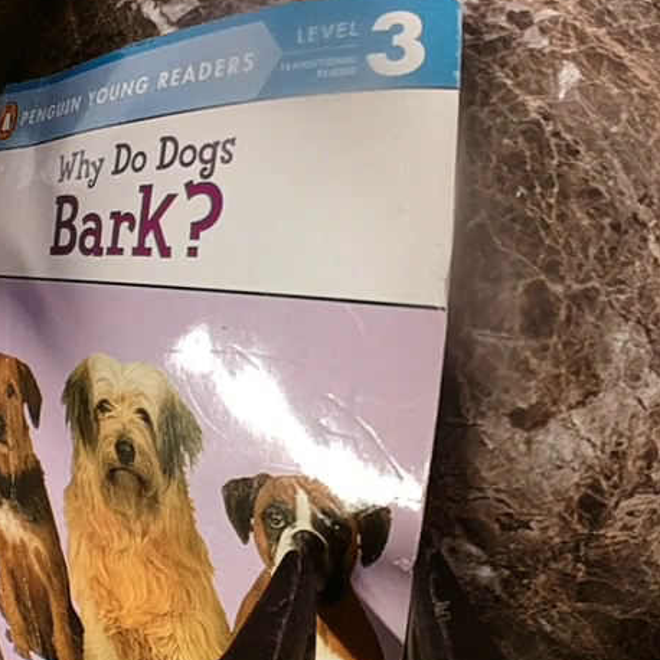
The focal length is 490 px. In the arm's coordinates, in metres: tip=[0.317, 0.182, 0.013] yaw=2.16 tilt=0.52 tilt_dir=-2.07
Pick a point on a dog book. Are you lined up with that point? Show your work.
Dog book: pixel (203, 340)
Where the gripper would land: (363, 575)
Offset right in the picture ≈ -0.034 m
Offset up in the picture ≈ 0.049 m
Picture right, in the arm's axes = (cos(yaw), sin(yaw)) = (cos(2.16), sin(2.16)) = (-0.556, 0.831)
Picture up, in the arm's axes = (-sin(yaw), cos(yaw)) = (-0.831, -0.556)
Move = offset right × picture right + offset up × picture up = -0.034 × (-0.556, 0.831) + 0.049 × (-0.831, -0.556) = (-0.022, -0.055) m
Target = tip + move = (0.317, 0.182) + (-0.022, -0.055) = (0.295, 0.127) m
Distance to move = √((-0.022)² + (-0.055)²) = 0.059 m
Lined up (within 0.02 m)? 0.059 ≥ 0.02, so no
